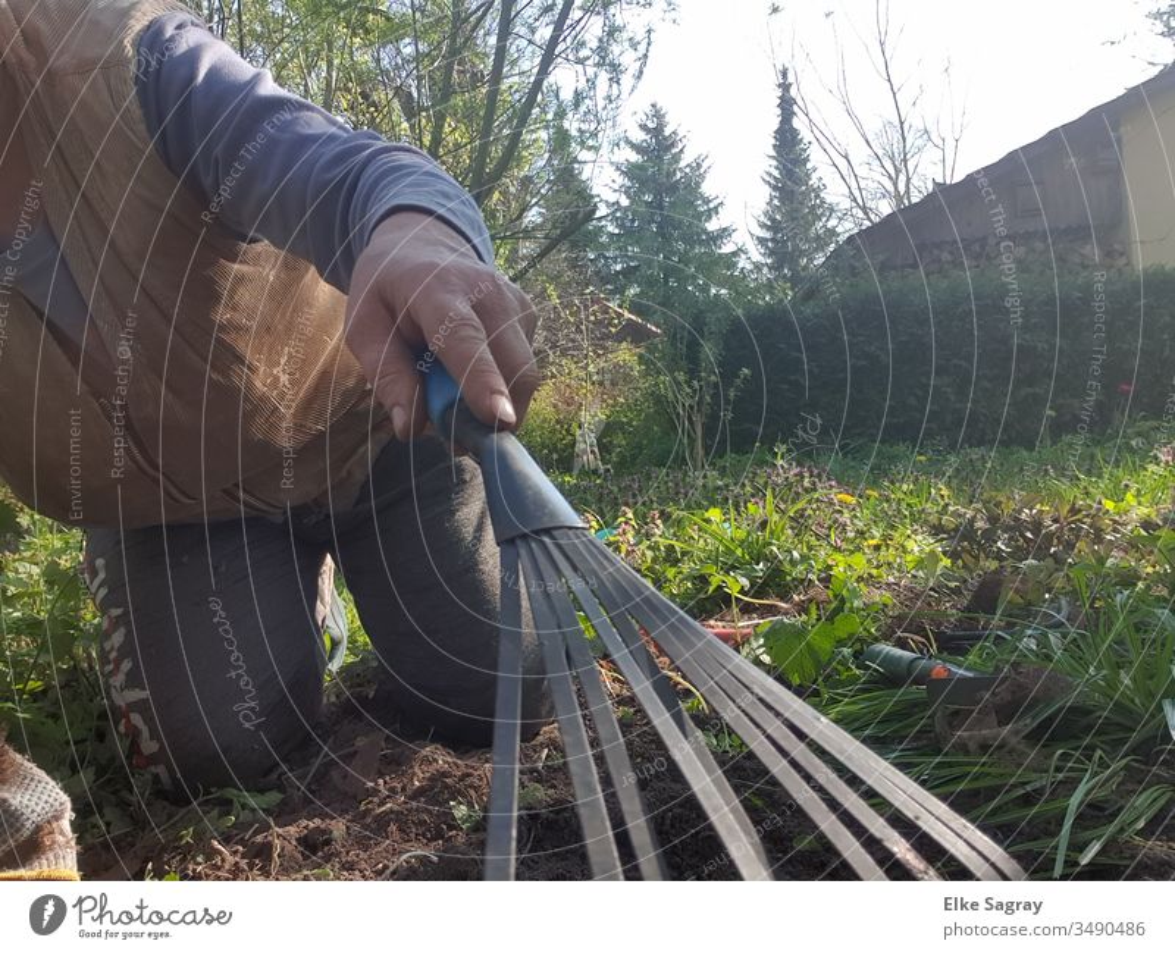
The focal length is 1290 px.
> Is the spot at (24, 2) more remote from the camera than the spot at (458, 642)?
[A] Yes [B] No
B
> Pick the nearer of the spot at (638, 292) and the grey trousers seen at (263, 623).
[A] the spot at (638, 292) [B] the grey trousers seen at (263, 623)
A
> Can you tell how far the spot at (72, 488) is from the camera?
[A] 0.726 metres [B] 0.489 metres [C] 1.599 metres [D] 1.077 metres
D
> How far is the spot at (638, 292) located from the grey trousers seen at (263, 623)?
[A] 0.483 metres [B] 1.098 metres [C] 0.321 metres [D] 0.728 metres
A
